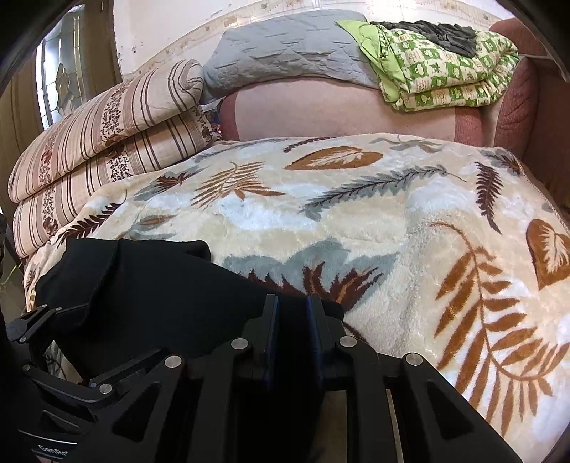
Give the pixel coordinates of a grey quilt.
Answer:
(285, 53)

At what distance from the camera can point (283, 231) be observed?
21.0 cm

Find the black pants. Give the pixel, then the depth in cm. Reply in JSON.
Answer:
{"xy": [160, 285], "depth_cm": 12.5}

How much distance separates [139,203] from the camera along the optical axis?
0.324 m

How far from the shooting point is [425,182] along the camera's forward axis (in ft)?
0.718

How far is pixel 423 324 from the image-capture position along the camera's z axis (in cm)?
10.3

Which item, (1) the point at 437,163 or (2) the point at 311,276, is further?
(1) the point at 437,163

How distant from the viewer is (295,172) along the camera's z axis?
31.5 centimetres

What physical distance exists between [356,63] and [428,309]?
0.575 metres

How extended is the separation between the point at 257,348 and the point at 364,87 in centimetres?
59.4

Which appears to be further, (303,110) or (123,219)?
(303,110)

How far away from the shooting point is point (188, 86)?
1.167 ft

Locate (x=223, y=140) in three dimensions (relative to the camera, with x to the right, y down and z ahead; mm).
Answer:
(-220, -347, 643)

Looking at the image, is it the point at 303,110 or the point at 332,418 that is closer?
the point at 332,418

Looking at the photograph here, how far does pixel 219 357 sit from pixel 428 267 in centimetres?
13.6

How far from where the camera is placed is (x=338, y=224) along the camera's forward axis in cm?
20.8

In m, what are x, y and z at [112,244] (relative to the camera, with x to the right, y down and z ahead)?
(-0.161, -0.001, 0.150)

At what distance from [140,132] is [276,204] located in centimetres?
47.7

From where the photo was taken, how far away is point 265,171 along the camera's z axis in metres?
0.326
